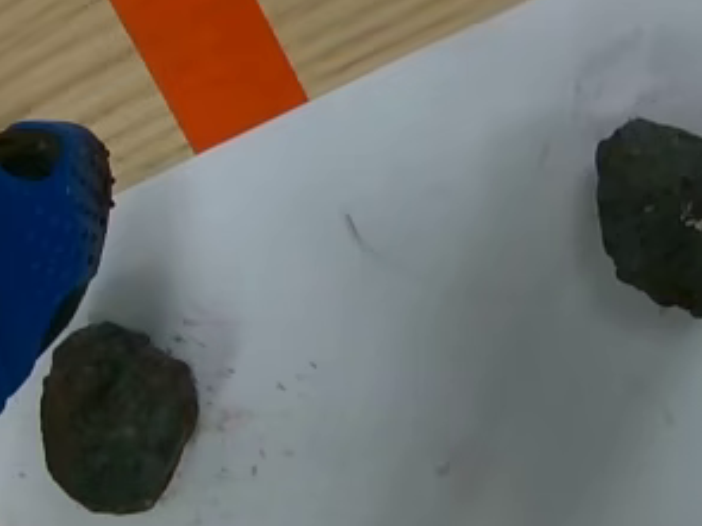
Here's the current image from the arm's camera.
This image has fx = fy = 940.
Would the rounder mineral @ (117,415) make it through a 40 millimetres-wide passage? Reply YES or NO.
YES
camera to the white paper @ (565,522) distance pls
It's about 151 millimetres away.
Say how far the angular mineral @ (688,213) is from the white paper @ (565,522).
About 63 millimetres, straight-line.
